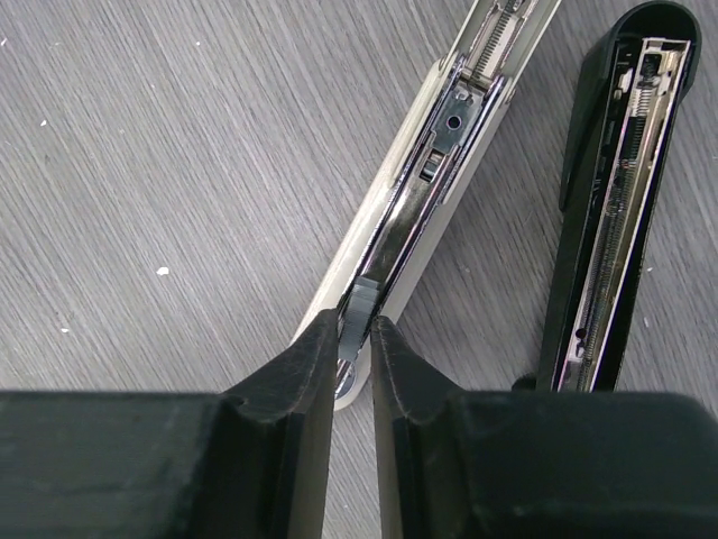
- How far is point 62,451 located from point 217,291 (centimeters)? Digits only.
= 17.0
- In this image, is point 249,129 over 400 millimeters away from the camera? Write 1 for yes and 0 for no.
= 0
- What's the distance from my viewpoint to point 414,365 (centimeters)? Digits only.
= 9.6
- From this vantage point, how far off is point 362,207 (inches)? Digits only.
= 6.9
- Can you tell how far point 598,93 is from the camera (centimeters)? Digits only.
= 14.0
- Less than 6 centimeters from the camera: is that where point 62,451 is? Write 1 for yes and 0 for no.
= 1
